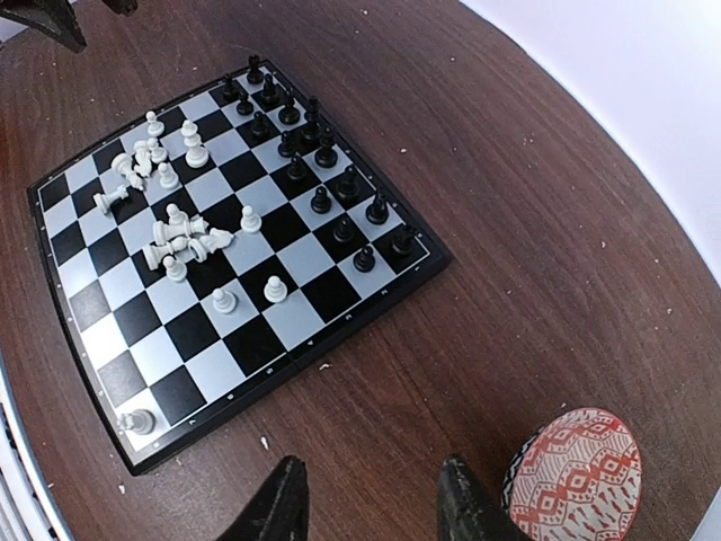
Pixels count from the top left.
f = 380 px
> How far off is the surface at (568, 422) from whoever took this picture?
22 centimetres or so.
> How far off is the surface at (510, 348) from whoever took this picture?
29 centimetres or so.
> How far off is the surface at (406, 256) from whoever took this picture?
28 centimetres or so.
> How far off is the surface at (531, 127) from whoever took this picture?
39 centimetres or so.
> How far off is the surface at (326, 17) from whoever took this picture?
42 centimetres or so.
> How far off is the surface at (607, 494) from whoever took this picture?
22 centimetres or so.
